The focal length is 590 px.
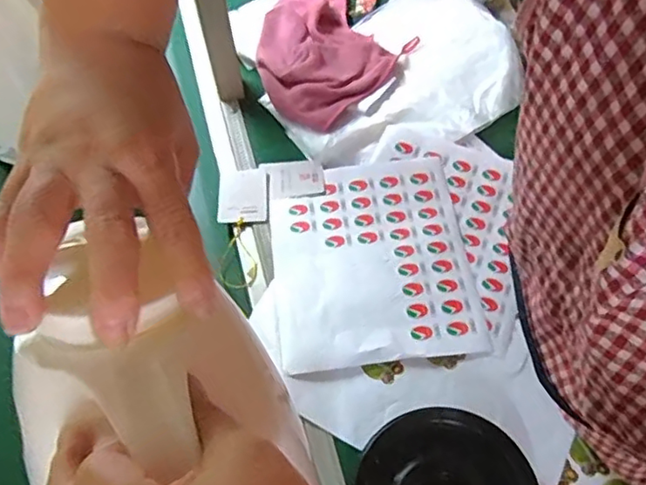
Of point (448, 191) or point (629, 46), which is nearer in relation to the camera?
point (629, 46)

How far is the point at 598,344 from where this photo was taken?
0.893 feet

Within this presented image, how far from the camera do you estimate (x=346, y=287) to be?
0.55 m

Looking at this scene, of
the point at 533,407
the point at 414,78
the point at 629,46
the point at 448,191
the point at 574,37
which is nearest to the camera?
the point at 629,46

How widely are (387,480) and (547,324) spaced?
0.578 ft

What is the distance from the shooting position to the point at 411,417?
46.3cm

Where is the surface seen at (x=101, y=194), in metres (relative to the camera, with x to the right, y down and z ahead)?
(-0.092, -0.019, 0.250)

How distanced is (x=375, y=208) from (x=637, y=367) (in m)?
0.36

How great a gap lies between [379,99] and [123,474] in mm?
555

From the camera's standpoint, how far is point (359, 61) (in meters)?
0.71

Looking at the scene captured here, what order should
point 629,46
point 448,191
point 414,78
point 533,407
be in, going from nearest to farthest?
point 629,46 < point 533,407 < point 448,191 < point 414,78

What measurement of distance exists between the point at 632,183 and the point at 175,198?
8.10 inches

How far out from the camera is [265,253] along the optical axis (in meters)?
0.58

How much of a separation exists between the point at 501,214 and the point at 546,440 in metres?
0.23

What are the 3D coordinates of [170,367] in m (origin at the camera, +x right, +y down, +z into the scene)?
(-0.067, 0.055, 0.257)

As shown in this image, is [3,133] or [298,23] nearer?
[3,133]

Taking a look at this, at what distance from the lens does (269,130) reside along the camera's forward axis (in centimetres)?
69.7

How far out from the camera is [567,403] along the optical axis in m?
0.40

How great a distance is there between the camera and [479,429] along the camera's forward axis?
1.494 ft

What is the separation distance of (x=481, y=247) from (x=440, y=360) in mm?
130

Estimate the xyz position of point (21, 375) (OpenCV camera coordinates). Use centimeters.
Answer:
(-14.1, 6.3, 27.7)

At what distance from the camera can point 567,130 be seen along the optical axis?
28.9 centimetres
